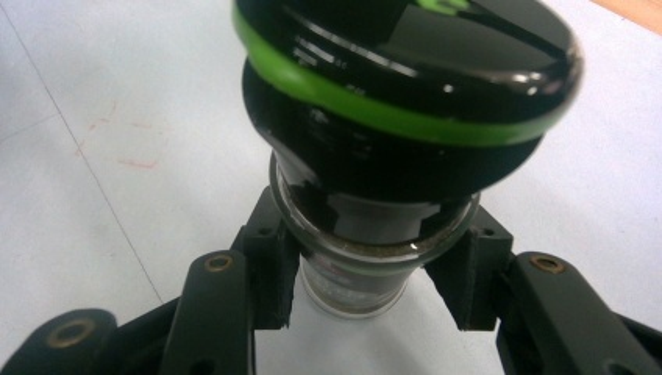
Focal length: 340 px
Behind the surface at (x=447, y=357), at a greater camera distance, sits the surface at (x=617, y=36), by eight centimetres.
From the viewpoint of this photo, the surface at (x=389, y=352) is twelve centimetres away.
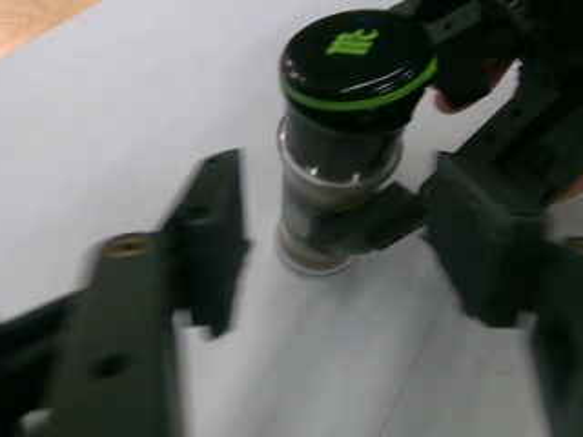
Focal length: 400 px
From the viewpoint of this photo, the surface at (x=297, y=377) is seventeen centimetres away.
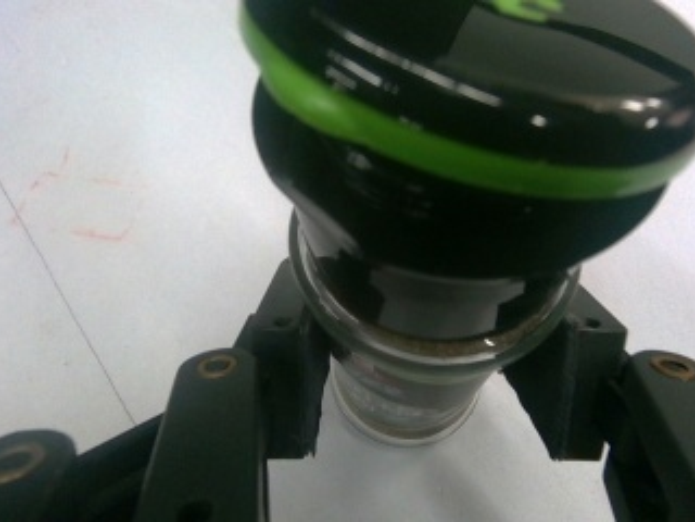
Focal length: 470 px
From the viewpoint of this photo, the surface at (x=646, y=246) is fifteen centimetres away.
